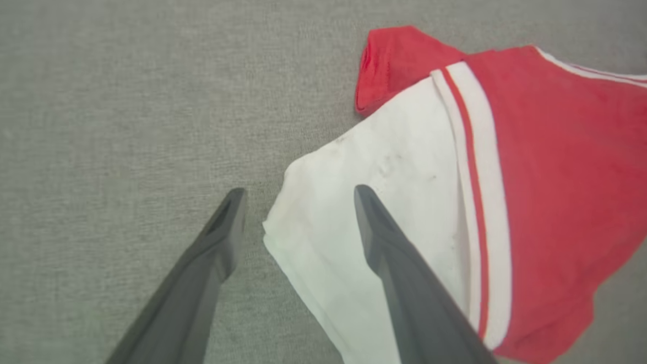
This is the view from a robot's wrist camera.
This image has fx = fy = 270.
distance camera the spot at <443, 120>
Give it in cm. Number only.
13.3
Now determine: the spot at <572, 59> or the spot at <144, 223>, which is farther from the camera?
spot at <572, 59>
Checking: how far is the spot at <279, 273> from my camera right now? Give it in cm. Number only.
14.8
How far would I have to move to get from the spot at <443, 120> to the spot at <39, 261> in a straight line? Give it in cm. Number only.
22.3
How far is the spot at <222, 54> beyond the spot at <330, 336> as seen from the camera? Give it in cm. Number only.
2.7
